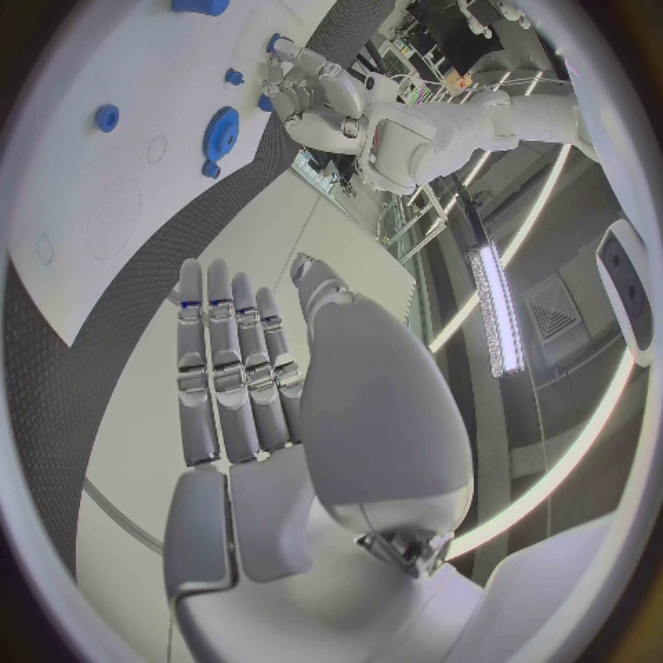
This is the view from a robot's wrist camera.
Q1. Need the farther of the spot at pixel (202, 187) and the spot at pixel (459, 185) from the camera.
A1. the spot at pixel (459, 185)

Q2. For this photo, is the spot at pixel (471, 189) or the spot at pixel (272, 173) closer to the camera?
A2. the spot at pixel (272, 173)

Q3. Distance of the spot at pixel (265, 249) from camera < 2 m? Answer yes or no.
A3. yes

